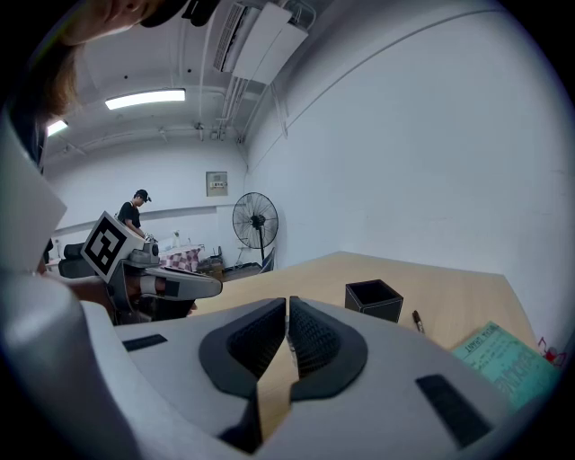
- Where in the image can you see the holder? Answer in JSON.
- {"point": [375, 299]}
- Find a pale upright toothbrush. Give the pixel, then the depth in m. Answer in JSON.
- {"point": null, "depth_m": null}
